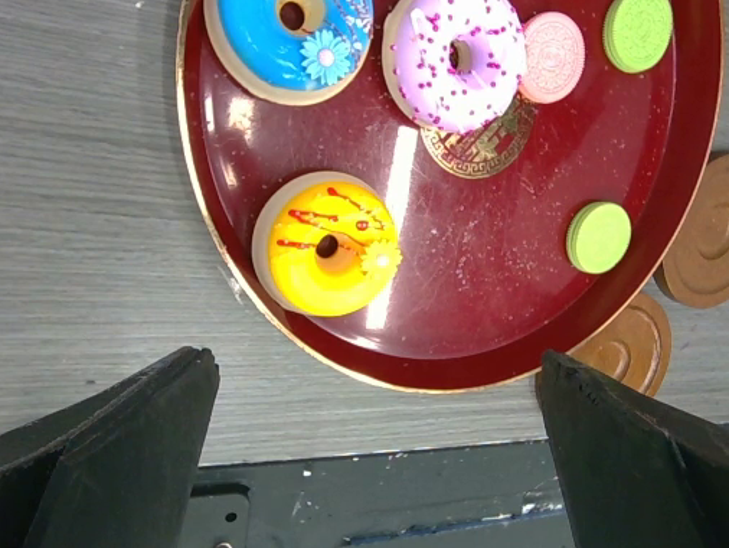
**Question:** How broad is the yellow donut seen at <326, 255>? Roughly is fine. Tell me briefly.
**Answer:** I'd put it at 0.07 m.

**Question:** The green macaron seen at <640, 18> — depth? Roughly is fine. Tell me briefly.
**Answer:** That's 0.31 m.

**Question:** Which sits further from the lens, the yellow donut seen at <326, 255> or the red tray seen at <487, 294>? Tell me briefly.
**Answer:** My answer is the red tray.

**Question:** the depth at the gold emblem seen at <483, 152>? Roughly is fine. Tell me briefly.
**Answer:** The camera is 0.30 m from the gold emblem seen at <483, 152>.

